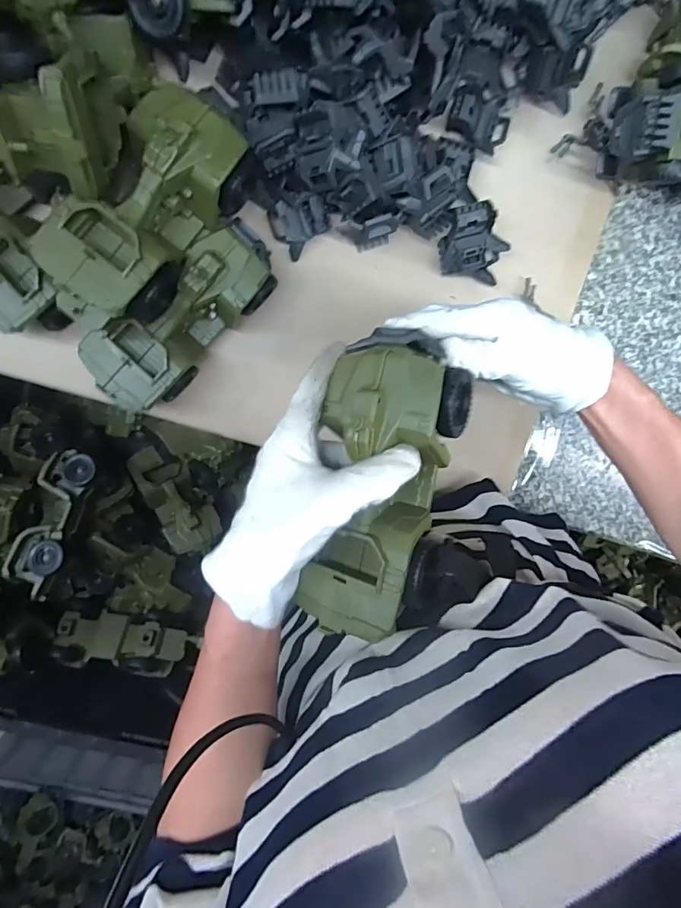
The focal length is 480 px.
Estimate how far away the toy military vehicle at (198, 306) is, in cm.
43.8
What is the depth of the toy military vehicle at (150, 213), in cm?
36.5
